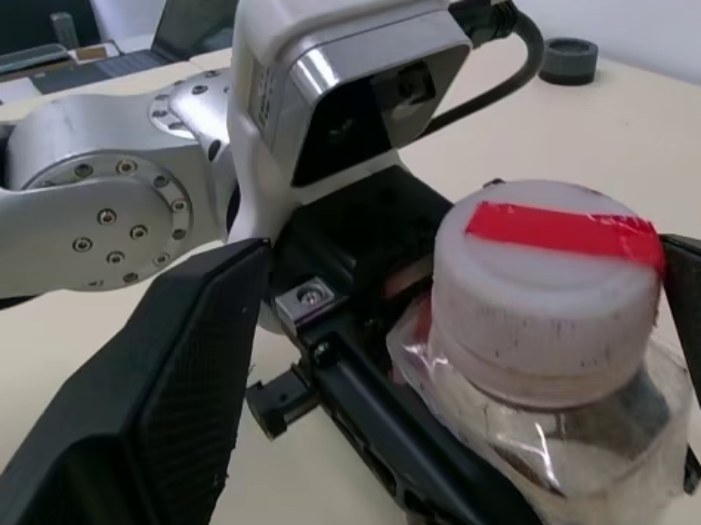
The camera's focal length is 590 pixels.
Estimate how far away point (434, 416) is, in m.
0.119
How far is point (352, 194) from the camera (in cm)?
17.0
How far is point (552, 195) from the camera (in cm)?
11.0
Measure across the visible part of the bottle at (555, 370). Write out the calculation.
True size ≈ 4.8 cm
Opposite edges: (472, 449), (662, 269)
Size in the image = √((662 - 472)² + (449 - 269)²) = 262 px
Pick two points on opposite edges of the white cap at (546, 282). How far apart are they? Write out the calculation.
True size ≈ 4.2 cm
Opposite edges: (537, 407), (555, 181)
Size in the image = √((555 - 537)² + (407 - 181)²) = 227 px
